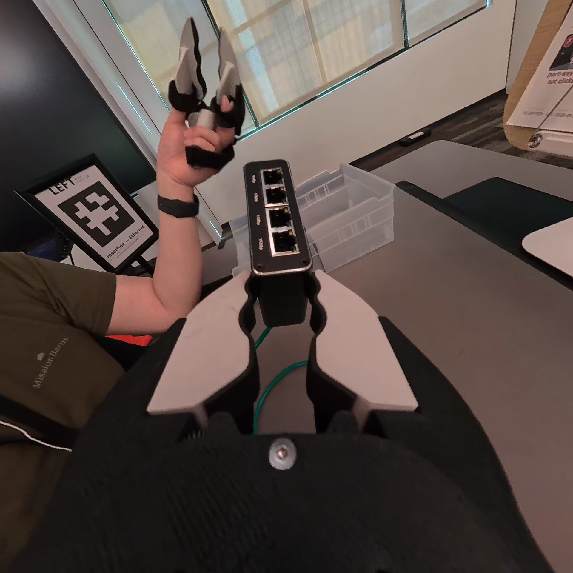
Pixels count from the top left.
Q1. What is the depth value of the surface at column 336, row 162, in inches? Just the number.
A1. 106.7

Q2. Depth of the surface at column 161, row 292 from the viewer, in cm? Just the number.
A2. 42.6

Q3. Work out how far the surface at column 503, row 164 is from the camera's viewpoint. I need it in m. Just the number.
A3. 0.453

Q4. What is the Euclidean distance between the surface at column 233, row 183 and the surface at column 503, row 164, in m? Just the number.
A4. 2.624

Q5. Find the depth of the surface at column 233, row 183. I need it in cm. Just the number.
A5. 269.6

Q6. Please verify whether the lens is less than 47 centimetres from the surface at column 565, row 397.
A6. yes

